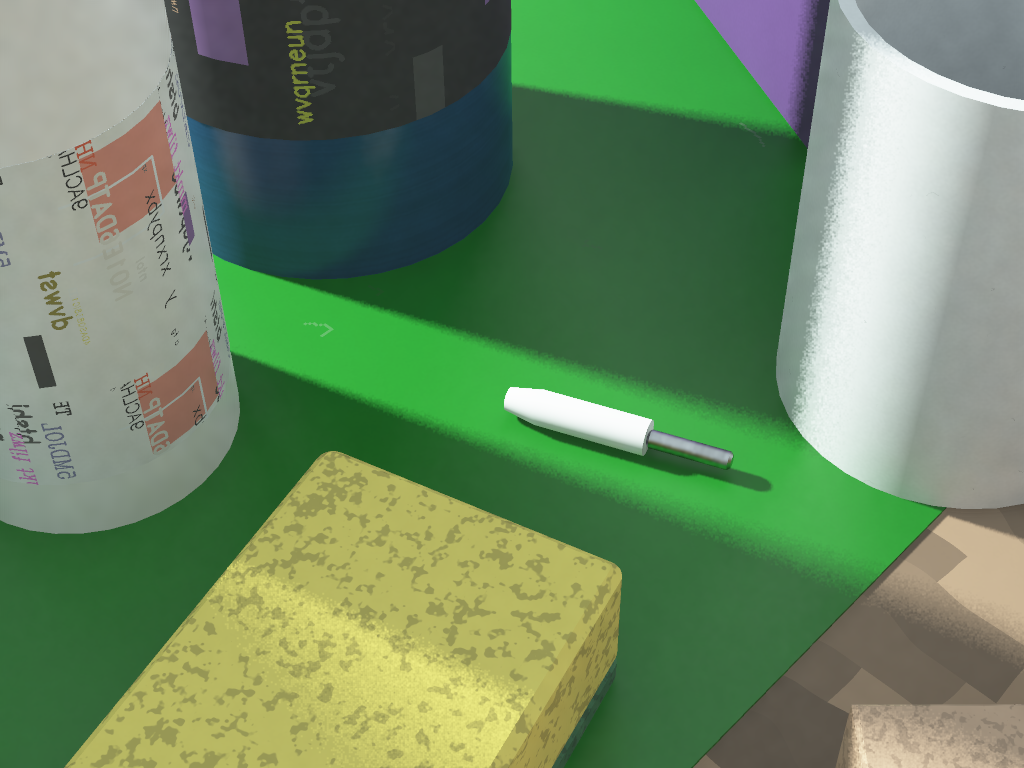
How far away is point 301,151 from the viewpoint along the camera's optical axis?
0.348 meters

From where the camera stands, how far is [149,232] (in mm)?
284

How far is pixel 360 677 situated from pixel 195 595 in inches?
2.52

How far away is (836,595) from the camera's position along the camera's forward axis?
1.018ft

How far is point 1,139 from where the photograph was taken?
255mm

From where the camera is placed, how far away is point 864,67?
274 mm

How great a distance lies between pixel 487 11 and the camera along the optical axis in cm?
35.1

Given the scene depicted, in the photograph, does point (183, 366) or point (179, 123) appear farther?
point (183, 366)

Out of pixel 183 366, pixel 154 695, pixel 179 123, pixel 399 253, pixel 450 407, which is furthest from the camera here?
pixel 399 253

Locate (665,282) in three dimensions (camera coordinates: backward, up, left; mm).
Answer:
(-373, 23, -35)

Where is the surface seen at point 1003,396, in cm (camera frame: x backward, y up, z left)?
(-30.1, -0.2, -9.2)

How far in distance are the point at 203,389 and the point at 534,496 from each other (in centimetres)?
7.0

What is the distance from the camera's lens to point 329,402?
0.347m

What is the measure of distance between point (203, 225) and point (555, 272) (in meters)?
0.097

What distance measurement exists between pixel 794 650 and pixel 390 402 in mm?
102

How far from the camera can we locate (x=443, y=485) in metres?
0.331

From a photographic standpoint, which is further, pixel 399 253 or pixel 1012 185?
pixel 399 253
